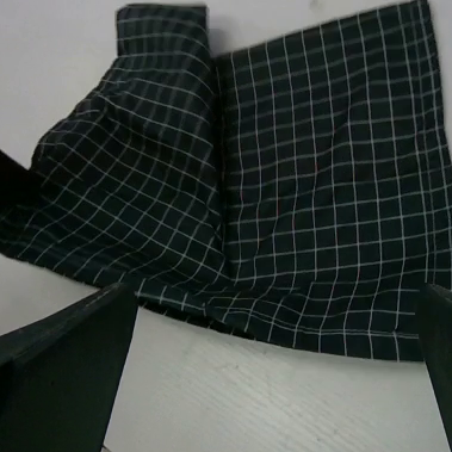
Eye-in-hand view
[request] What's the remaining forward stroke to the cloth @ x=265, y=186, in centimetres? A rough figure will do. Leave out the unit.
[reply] 21
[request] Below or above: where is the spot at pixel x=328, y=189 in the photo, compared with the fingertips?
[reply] above
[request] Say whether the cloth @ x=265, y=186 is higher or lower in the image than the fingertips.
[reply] higher
